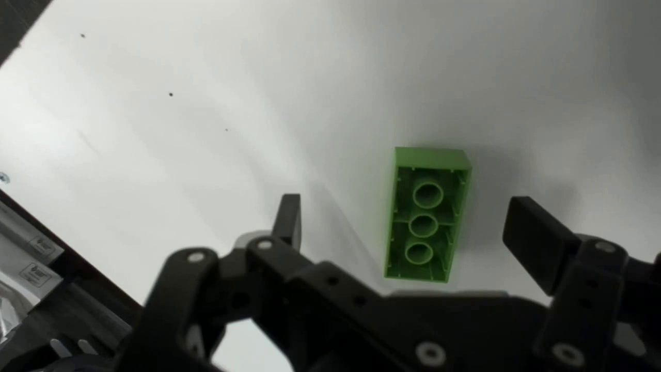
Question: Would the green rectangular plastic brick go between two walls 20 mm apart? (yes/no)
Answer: no

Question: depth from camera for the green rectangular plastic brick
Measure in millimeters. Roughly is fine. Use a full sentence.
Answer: The camera's distance to the green rectangular plastic brick comes out to 171 mm.

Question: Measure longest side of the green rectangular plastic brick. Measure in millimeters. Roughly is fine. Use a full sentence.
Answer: The span of the green rectangular plastic brick along its longest direction is 65 mm.

